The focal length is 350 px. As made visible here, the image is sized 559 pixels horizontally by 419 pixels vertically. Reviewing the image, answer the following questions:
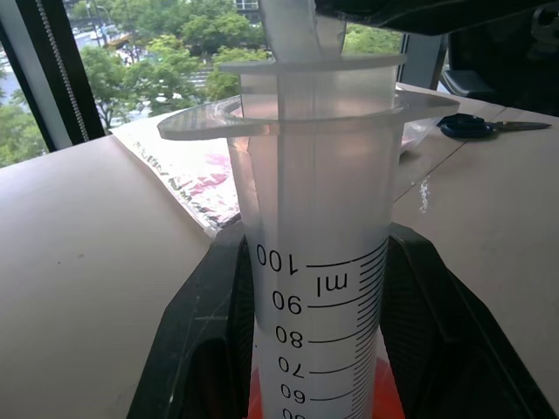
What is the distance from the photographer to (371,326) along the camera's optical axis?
0.279 feet

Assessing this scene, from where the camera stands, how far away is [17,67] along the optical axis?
2.501ft

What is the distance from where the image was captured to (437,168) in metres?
0.397

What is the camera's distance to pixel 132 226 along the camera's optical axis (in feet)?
1.000

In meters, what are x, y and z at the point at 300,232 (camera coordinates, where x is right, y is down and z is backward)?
(0.004, 0.004, -0.069)

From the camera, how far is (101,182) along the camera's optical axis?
0.363 meters

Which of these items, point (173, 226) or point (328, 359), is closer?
point (328, 359)

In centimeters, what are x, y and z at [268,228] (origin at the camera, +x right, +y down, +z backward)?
(-0.2, 0.4, -7.2)

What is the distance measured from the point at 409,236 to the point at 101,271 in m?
0.251

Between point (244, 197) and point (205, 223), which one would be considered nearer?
point (244, 197)

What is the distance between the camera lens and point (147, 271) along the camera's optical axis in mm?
262

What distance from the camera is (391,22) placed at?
68mm

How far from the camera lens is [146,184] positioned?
0.359m

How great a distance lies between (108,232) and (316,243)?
0.914ft

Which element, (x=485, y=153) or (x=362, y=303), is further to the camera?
(x=485, y=153)

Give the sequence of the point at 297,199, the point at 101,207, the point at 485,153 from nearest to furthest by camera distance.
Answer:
the point at 297,199, the point at 101,207, the point at 485,153

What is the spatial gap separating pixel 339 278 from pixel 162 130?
0.047 meters

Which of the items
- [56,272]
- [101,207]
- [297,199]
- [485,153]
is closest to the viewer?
[297,199]

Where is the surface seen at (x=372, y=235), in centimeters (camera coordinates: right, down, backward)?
(2.0, 0.5, -7.3)

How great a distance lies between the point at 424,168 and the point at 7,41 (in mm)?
878

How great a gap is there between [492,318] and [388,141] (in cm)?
3.9

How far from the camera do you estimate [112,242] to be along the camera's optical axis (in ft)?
0.948

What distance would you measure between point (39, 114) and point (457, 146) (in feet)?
3.015
